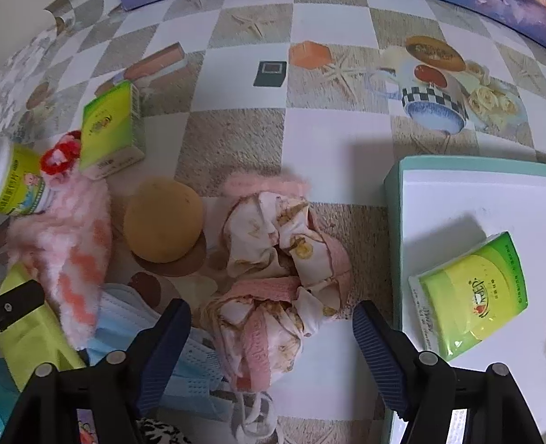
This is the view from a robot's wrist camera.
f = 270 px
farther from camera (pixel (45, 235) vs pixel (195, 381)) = pixel (45, 235)
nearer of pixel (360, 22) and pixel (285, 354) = pixel (285, 354)
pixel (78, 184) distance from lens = 17 centimeters
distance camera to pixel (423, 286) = 11 centimeters
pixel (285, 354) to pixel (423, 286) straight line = 7 centimeters
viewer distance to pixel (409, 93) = 15 centimeters
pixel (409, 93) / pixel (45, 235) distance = 28 centimeters
